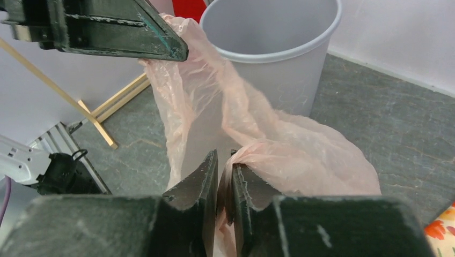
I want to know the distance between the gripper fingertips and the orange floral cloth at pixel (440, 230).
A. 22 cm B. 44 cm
B
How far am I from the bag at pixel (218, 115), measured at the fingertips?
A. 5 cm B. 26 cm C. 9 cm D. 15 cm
A
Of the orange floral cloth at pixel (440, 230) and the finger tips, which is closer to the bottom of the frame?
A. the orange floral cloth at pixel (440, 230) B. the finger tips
A
